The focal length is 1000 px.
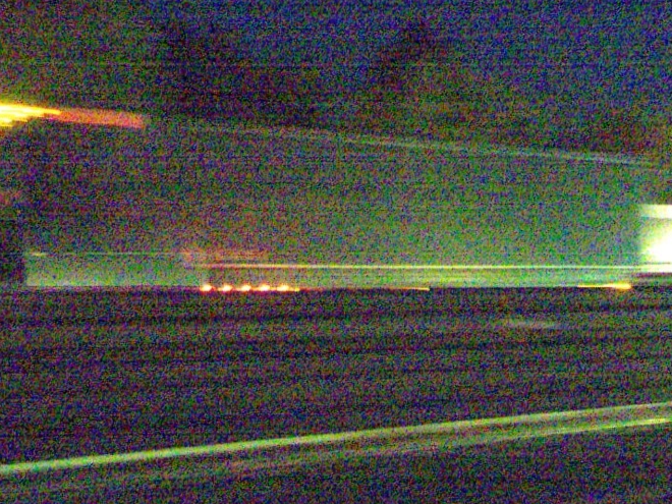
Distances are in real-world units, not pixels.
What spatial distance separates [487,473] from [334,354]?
1452 millimetres

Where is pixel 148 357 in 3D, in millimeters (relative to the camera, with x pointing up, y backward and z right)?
(-519, -5133, -960)

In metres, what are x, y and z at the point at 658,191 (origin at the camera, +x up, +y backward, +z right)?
(1.36, -23.61, 7.60)

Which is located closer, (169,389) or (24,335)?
(24,335)

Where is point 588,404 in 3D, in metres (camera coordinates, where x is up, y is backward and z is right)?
(-0.96, -6.59, 1.66)

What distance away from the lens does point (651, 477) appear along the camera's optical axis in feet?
21.1

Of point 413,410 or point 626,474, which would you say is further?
point 626,474

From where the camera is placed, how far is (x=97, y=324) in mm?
5087

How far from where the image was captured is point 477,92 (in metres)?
42.6

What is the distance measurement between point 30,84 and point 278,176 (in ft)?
40.6

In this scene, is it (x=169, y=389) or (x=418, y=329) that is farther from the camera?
(x=418, y=329)

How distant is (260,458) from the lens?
22.1 ft

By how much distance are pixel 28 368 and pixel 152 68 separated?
2674 centimetres

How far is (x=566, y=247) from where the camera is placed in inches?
862

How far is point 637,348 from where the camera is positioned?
689cm

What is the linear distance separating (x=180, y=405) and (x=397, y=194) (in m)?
14.8

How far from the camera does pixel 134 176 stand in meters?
16.9

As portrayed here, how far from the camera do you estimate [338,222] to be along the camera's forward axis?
18837 mm

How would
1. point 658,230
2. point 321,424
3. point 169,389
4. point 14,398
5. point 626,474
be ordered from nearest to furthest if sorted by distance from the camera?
point 14,398, point 169,389, point 321,424, point 626,474, point 658,230

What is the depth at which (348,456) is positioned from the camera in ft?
21.7

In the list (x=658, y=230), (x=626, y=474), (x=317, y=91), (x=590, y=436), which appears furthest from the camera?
(x=317, y=91)

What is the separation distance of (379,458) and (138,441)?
204 cm

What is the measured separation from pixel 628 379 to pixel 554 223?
601 inches
